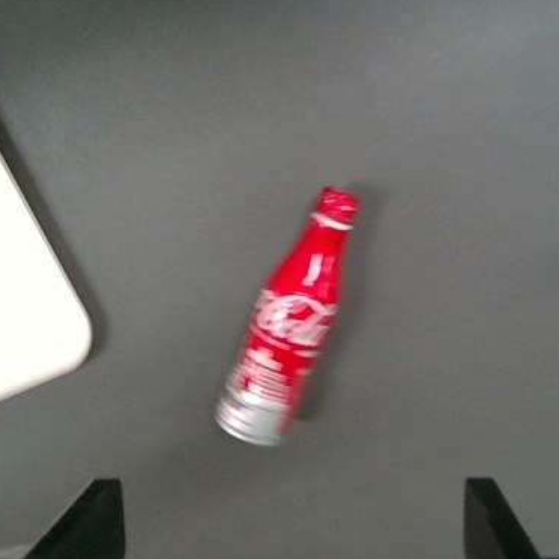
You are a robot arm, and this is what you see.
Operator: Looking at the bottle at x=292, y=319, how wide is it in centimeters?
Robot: ~5.4 centimetres.
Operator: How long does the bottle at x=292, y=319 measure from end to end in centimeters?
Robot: ~18.8 centimetres.
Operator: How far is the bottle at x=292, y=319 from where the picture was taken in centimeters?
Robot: ~38.7 centimetres.
